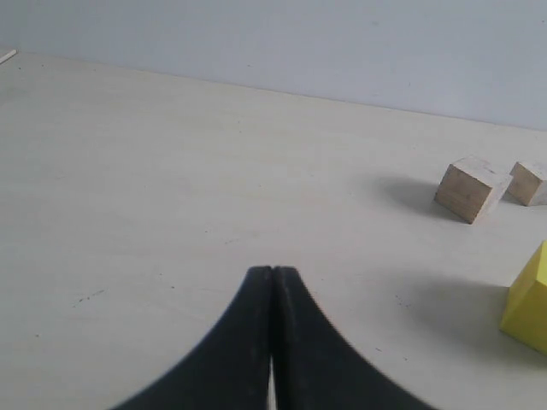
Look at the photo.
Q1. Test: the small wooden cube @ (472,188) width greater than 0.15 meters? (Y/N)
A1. N

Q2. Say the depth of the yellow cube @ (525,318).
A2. Approximately 0.328 meters

